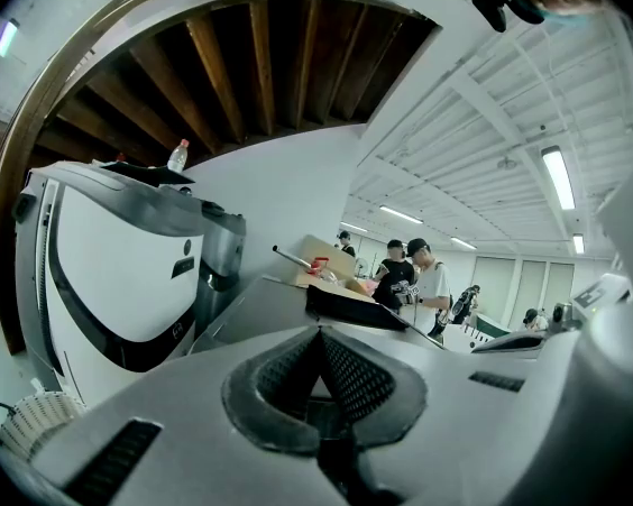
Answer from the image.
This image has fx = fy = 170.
Give me the range from the camera to the spot at column 415, row 143. In m, please. -> 1.66 metres
Give me the range from the camera to the spot at column 170, row 318. In m, please. -> 0.42 metres
Give me the range from the camera to the spot at column 428, row 338. In m, please. -> 0.46 metres
Give me the range from the camera to the spot at column 264, row 306. In m, please. -> 0.42 metres
Give me the range from the camera to the spot at column 278, row 194. In m, please. -> 1.51 metres
Give me the range from the camera to the spot at column 354, row 219. In m, please. -> 4.72 metres
From where this photo was taken, how far away is the spot at column 216, row 176, in m? -> 1.35 metres
So how far is the spot at column 428, row 338 from the spot at column 278, row 194, in m? -> 1.52 metres
